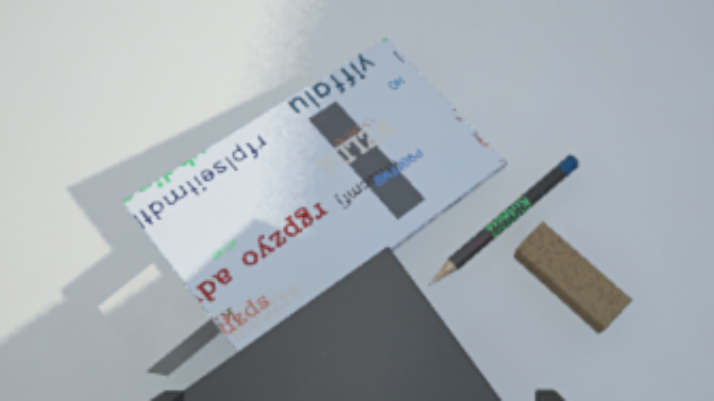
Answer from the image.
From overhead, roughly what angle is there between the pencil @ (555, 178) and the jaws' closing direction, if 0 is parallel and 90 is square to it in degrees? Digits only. 41
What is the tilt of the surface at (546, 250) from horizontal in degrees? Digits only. 0
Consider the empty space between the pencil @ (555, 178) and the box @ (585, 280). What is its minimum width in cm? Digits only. 1
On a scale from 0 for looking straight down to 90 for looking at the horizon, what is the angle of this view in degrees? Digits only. 20
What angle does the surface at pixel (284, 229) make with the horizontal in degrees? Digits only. 12
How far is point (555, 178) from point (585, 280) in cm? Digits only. 6
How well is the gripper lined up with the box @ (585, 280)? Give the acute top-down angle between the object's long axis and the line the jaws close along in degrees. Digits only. 45
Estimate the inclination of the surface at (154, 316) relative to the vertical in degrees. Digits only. 90
